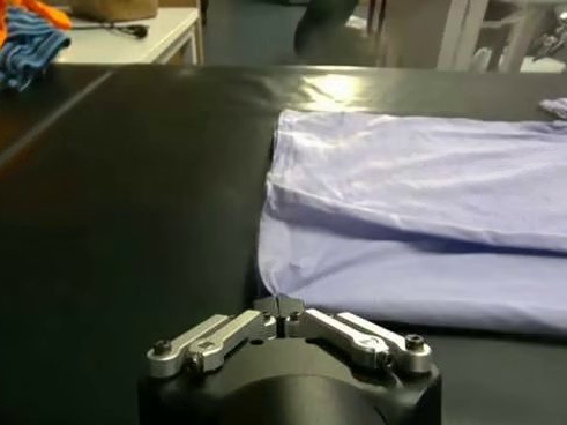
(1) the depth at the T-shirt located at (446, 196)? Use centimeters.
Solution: I'd say 33.4 centimeters.
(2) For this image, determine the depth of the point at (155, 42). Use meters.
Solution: About 0.797 meters from the camera.
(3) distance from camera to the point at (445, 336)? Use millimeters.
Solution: Looks like 229 millimeters.
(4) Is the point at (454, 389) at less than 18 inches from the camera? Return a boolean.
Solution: True
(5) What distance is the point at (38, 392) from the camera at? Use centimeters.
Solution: I'd say 19.0 centimeters.
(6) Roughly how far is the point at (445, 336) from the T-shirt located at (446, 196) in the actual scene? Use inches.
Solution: Roughly 5.6 inches.
